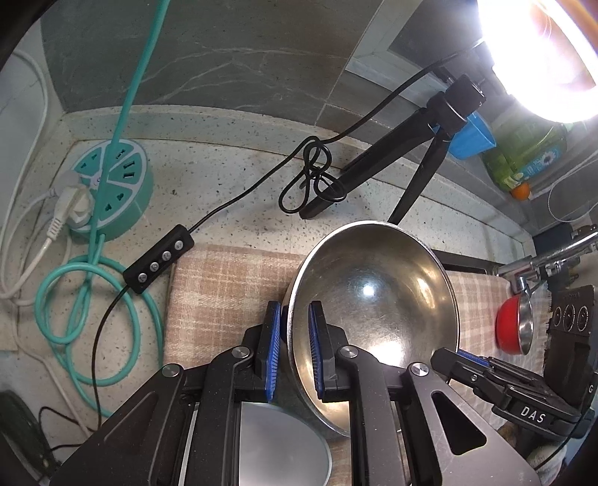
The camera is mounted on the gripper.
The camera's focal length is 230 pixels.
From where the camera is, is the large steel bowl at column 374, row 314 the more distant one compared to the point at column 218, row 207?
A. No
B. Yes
A
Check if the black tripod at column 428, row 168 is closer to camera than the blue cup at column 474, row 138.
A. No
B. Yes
B
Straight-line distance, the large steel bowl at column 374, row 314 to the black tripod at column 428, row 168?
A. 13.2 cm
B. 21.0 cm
A
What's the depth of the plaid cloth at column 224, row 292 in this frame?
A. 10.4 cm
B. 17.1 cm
B
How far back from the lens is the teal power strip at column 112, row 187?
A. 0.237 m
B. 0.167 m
B
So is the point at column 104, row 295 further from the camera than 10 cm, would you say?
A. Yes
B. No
A
